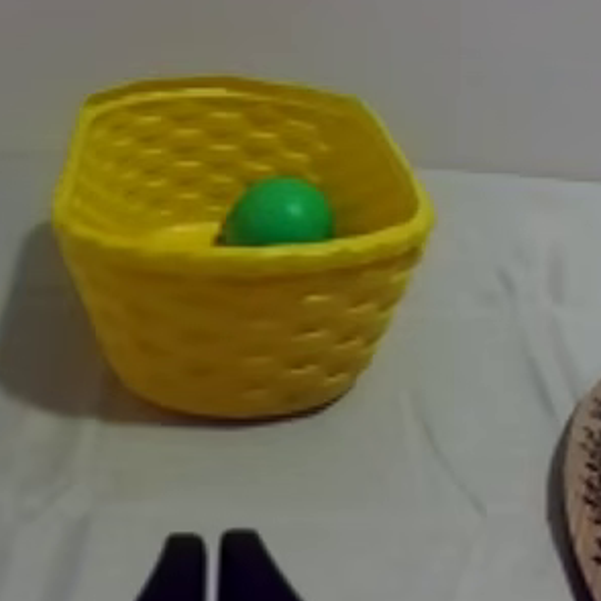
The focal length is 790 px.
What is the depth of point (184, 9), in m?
0.601
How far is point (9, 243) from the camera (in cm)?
55.5
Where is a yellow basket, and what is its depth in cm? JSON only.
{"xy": [239, 329], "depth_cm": 34.4}
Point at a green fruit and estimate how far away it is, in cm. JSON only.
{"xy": [282, 212], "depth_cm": 47.8}
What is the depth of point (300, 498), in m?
0.356
